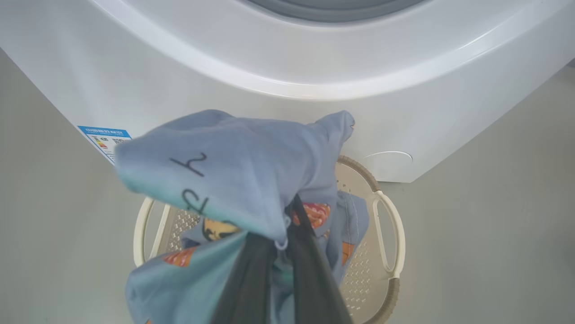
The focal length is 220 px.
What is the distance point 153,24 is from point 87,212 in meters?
0.355

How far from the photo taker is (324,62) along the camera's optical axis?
0.231 m

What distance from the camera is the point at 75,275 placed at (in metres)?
0.316

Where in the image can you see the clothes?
[233, 162]

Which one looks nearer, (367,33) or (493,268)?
(367,33)

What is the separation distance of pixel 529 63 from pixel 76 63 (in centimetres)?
44.7

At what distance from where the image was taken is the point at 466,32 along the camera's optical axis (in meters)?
0.201

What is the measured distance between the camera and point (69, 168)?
380mm

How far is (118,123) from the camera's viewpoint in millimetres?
279

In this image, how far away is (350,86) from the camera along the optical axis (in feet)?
0.824

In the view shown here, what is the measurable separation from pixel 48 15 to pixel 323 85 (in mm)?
251

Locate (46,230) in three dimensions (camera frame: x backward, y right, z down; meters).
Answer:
(-0.329, -0.376, 0.117)

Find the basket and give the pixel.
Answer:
(388, 234)

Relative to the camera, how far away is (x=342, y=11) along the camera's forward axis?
18.8 centimetres

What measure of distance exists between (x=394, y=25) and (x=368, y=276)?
11.31 inches

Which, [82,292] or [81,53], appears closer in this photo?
[81,53]

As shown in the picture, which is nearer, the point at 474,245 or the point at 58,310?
the point at 58,310

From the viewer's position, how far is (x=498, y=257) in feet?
1.363

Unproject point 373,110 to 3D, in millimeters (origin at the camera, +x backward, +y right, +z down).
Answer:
(-268, 107, -55)

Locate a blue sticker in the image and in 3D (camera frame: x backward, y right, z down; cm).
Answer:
(105, 137), at (-30.4, -25.2, -2.6)
